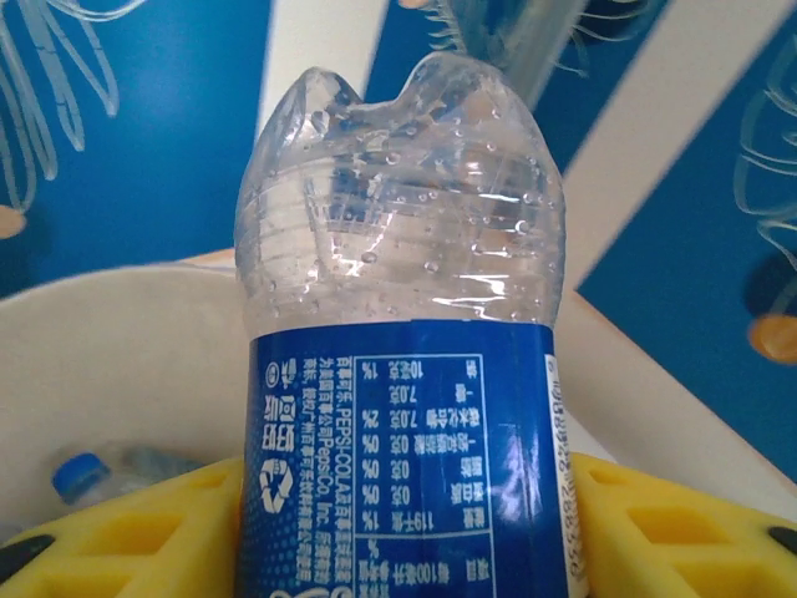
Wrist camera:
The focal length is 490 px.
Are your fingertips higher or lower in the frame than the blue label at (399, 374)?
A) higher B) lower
B)
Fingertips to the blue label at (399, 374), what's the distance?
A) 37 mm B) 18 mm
A)
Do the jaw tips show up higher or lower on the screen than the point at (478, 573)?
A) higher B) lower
A)
